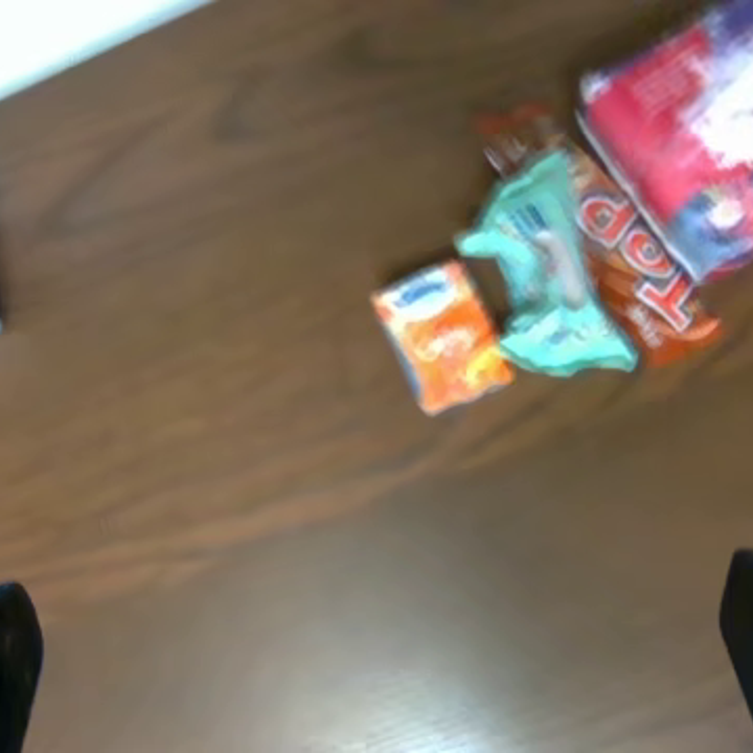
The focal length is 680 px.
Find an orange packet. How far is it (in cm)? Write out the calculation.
Pixel: (429, 306)
Opposite edges: (414, 274), (472, 399)
Span in pixels = sqrt((472 - 414)^2 + (399 - 274)^2) = 138 px
True span ≈ 7.7 cm
Distance from the camera = focal length * true span / span in pixels = 680 * 7.7 / 138 = 37.9 cm
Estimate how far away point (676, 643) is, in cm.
36.7
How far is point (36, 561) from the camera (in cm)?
43.1
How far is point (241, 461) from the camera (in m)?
0.42
